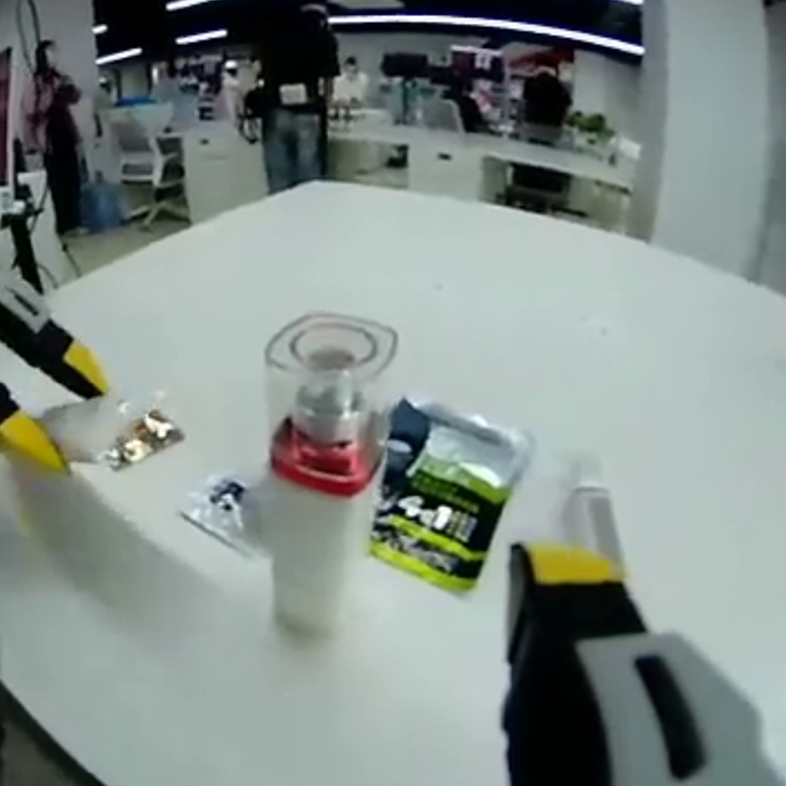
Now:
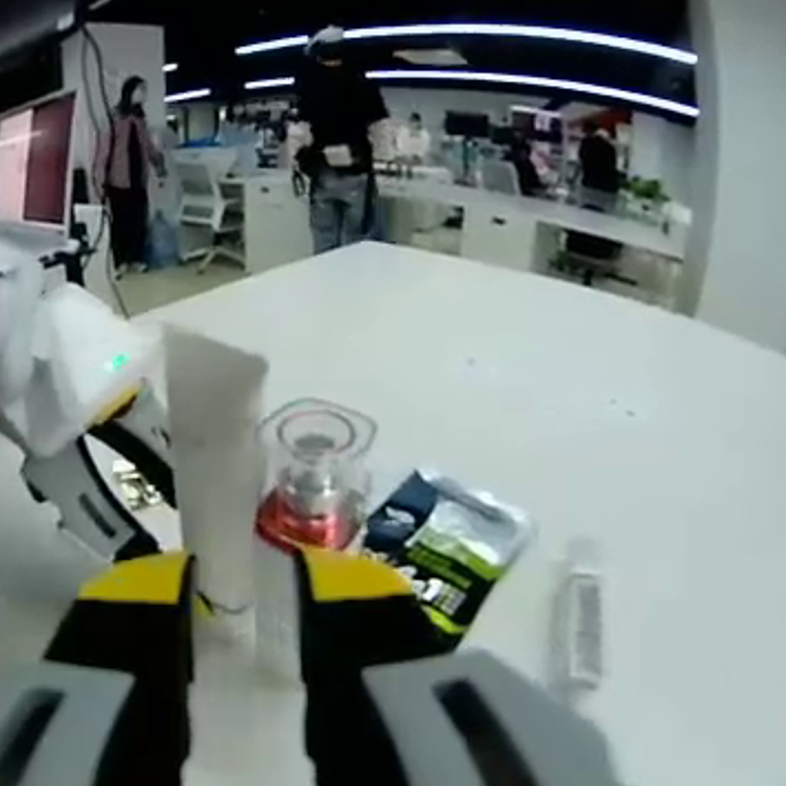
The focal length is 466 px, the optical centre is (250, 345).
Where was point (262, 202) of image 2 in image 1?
[202, 154]
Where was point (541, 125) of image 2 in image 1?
[481, 63]
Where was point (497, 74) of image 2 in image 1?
[435, 16]
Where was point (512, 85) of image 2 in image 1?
[451, 26]
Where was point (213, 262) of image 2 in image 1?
[157, 218]
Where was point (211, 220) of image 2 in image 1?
[152, 176]
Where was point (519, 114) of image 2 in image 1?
[458, 53]
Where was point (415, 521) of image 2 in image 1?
[411, 449]
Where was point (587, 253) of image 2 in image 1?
[536, 186]
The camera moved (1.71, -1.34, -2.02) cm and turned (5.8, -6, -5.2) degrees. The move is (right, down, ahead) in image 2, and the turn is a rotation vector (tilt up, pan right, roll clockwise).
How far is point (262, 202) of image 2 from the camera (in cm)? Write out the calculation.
Same point in image 1: (202, 154)
Lens distortion: too large to triangulate
Depth by eye ≈ 304.5 cm
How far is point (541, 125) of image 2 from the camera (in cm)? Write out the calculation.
Same point in image 1: (481, 63)
Lens distortion: too large to triangulate
Depth by eye ≈ 356.8 cm
